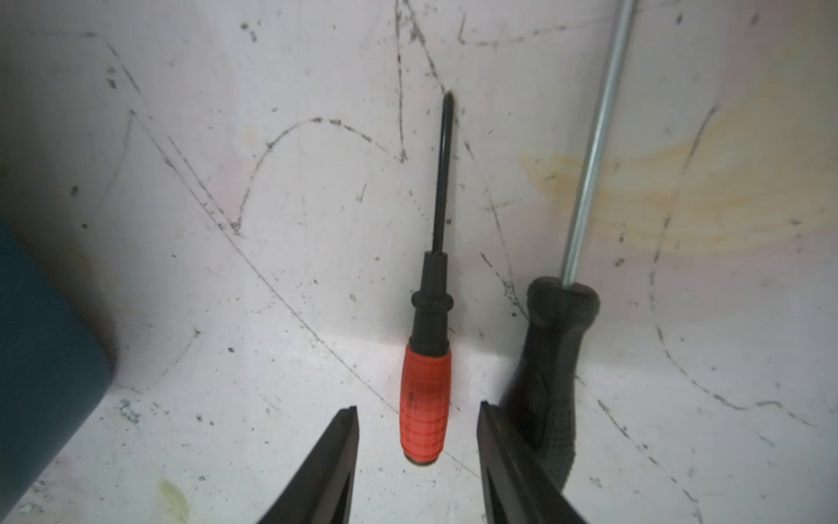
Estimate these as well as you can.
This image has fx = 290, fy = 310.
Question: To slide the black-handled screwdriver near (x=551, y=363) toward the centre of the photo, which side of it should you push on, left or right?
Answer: Right.

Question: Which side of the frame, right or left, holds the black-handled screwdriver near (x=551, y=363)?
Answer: Right.

